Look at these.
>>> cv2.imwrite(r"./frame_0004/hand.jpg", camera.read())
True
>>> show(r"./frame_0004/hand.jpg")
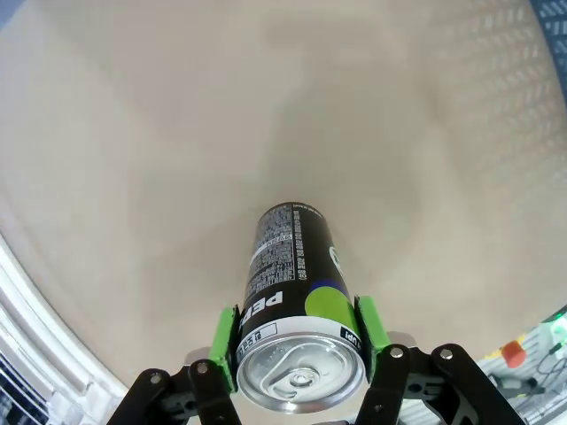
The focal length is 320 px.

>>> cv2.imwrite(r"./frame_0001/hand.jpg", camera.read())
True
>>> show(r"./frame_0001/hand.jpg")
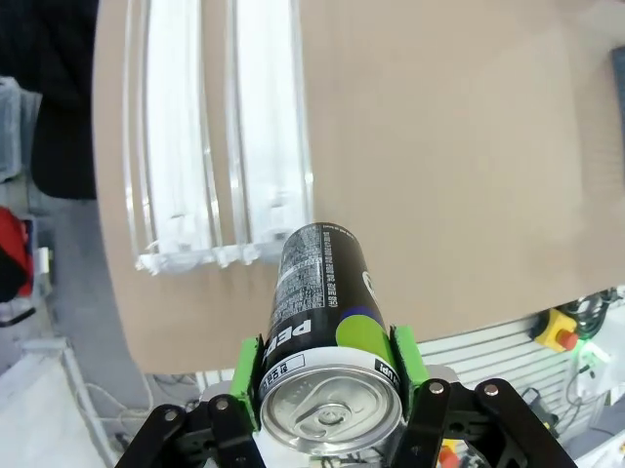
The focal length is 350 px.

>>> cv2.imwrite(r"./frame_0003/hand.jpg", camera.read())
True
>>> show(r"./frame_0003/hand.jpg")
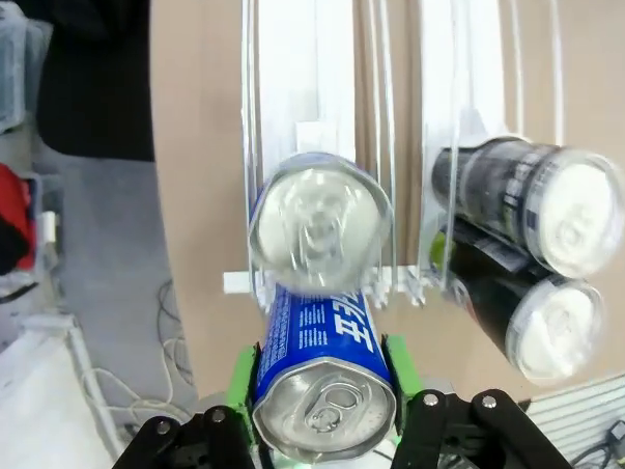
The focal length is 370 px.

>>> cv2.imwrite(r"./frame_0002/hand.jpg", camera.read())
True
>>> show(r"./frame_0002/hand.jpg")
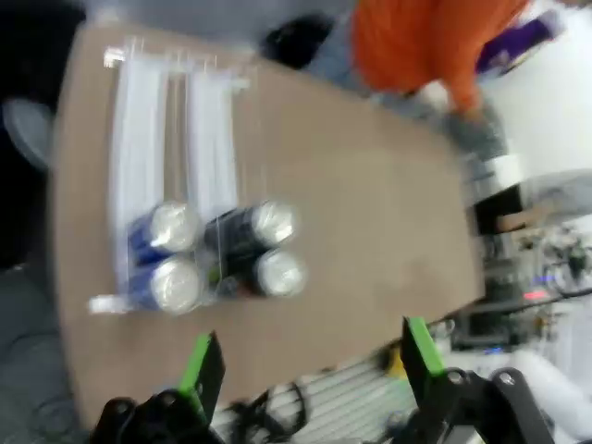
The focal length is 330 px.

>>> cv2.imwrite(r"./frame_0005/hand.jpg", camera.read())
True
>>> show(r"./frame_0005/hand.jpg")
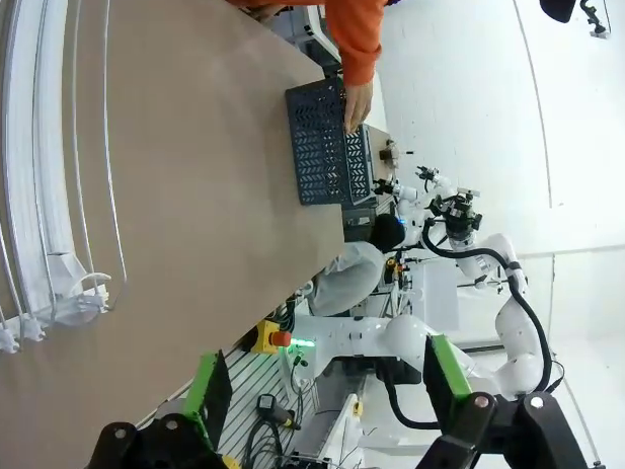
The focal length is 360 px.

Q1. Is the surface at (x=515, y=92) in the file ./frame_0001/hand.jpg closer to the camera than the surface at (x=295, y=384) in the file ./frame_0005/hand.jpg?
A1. Yep.

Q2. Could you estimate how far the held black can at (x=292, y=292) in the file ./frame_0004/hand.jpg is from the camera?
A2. About 12.8 centimetres.

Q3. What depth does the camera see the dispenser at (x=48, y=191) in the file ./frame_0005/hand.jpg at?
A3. About 27.3 centimetres.

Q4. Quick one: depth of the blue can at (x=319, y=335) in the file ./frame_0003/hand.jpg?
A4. About 12.3 centimetres.

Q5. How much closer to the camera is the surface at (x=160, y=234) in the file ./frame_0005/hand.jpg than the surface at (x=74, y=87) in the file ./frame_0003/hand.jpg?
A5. 24.9 centimetres.

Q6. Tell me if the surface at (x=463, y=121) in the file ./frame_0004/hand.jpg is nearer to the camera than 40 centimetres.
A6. Yep.

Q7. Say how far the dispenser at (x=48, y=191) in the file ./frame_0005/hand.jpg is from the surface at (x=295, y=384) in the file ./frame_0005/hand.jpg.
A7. About 92.1 centimetres.

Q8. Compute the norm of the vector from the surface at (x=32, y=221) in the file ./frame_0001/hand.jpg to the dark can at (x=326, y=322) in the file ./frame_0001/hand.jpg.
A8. About 149.8 centimetres.

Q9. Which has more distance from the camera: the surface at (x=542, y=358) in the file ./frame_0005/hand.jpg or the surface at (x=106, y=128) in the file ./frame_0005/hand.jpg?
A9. The surface at (x=542, y=358) in the file ./frame_0005/hand.jpg.

